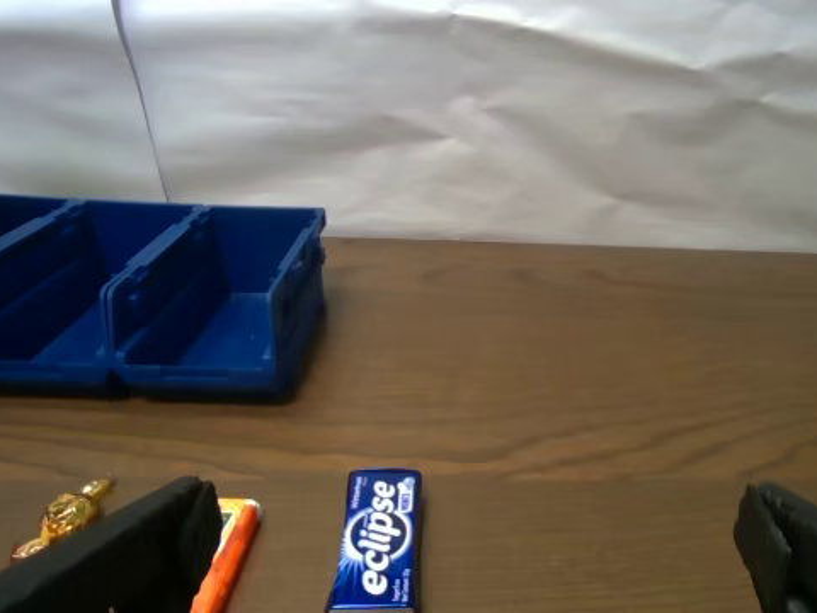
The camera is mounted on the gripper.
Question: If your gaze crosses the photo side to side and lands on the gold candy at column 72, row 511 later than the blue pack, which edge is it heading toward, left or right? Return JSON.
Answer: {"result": "left"}

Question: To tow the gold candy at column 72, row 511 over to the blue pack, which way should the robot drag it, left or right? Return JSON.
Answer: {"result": "right"}

